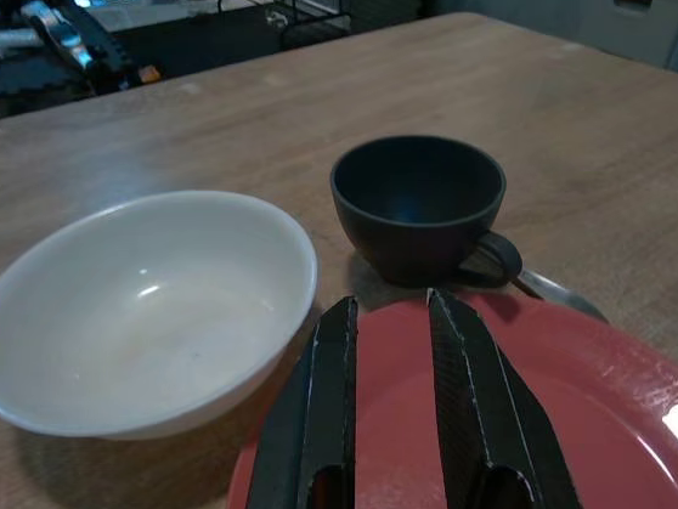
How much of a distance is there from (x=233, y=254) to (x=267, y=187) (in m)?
0.117

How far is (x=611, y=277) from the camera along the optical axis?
300mm

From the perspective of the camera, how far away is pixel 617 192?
14.52 inches

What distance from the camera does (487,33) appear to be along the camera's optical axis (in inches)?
26.89

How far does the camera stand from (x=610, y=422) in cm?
21.7

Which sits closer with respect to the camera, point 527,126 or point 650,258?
point 650,258

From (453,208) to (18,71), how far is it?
4.284 feet

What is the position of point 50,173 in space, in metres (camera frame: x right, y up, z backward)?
(-0.251, 0.071, -0.431)

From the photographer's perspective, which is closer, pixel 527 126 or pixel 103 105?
pixel 527 126

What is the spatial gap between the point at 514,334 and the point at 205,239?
0.184 m

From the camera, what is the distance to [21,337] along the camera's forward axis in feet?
0.782

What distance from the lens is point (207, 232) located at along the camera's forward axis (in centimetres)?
29.8

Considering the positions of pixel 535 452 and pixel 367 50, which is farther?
pixel 367 50

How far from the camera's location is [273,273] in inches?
10.76

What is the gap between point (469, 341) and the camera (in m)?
0.083

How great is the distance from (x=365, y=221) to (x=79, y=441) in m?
0.173

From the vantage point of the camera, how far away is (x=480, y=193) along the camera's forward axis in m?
0.292

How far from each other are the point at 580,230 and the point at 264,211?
218 mm

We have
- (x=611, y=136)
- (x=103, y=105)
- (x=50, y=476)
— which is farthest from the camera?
(x=103, y=105)

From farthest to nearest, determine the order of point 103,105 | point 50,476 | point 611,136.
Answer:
1. point 103,105
2. point 611,136
3. point 50,476

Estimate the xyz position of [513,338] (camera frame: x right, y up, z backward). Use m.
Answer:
(0.089, -0.043, -0.250)

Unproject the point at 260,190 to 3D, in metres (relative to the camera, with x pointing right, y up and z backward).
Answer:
(-0.063, 0.052, -0.395)

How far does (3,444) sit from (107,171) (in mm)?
255
